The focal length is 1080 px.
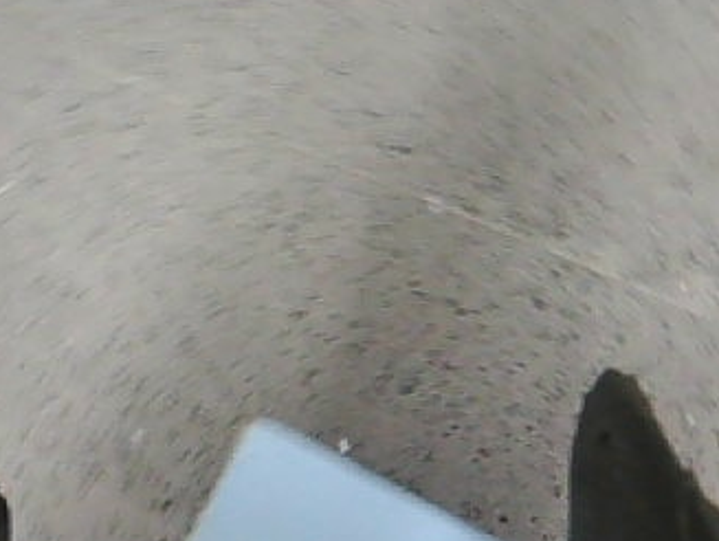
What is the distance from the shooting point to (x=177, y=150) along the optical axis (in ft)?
1.148

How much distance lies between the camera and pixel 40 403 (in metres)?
0.327

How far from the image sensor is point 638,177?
1.073 feet

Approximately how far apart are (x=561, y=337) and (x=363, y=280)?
0.199 ft

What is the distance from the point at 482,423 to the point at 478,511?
0.081 feet

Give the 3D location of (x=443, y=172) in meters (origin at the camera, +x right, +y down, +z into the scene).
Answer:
(0.026, -0.030, 0.335)

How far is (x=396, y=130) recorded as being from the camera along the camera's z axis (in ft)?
1.123

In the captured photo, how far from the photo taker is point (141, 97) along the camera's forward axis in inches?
14.10

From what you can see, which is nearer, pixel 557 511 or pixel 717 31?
pixel 557 511

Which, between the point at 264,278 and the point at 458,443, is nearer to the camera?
the point at 458,443

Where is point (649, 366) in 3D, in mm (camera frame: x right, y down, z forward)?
(81, 27, 308)

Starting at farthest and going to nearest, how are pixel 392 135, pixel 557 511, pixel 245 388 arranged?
pixel 392 135 > pixel 245 388 > pixel 557 511

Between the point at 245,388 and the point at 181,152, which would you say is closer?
the point at 245,388

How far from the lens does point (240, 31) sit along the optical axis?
0.361 m

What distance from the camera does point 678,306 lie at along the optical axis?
1.027 feet

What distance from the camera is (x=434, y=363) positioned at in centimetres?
31.6

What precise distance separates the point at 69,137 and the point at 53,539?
5.17 inches

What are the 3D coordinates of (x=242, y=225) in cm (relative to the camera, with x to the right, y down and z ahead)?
(-3.7, -1.4, 33.8)

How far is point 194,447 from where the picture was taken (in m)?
0.316

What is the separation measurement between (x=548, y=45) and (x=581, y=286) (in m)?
0.081

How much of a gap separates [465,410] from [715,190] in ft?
0.322

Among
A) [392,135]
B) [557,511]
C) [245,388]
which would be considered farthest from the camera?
[392,135]

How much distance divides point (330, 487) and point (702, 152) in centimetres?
19.0
